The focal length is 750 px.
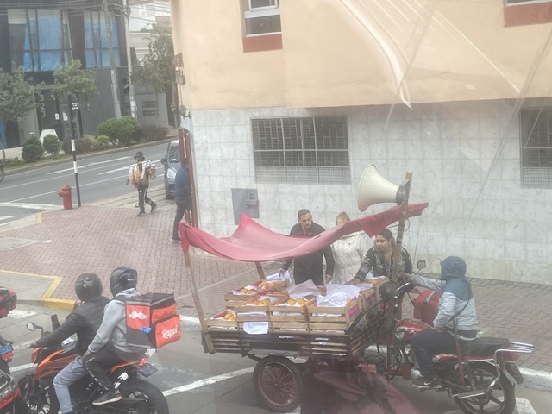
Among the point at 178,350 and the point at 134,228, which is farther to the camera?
the point at 134,228

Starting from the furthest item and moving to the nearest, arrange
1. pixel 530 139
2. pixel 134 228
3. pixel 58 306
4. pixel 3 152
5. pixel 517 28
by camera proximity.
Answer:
pixel 3 152, pixel 134 228, pixel 58 306, pixel 530 139, pixel 517 28

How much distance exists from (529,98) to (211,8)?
114 inches

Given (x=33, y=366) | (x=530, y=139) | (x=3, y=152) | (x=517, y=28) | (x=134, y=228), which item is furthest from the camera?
(x=3, y=152)

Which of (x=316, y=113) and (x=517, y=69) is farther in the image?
(x=316, y=113)

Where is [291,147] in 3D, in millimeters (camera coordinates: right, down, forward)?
(139, -516, 6535)

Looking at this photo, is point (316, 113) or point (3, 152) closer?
point (316, 113)

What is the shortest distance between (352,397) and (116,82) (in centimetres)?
2910

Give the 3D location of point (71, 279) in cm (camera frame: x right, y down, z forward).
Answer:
(-306, 107, 1117)

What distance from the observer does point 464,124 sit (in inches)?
177

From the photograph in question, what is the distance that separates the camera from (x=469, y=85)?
397cm

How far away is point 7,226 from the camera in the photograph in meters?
16.2

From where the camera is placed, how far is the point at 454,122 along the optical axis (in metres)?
4.59

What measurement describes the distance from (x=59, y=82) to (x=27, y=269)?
21645mm

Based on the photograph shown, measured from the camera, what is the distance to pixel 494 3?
13.4ft

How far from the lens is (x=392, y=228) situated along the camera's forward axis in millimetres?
6590

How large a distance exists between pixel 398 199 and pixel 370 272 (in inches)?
73.0

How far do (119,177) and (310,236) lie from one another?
17.5m

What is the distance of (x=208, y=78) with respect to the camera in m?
6.75

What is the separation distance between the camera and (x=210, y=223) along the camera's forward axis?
744 centimetres

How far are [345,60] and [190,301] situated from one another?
16.4ft

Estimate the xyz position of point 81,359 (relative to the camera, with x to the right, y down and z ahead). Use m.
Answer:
(-1.44, 1.13, 5.56)

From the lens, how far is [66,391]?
218 inches
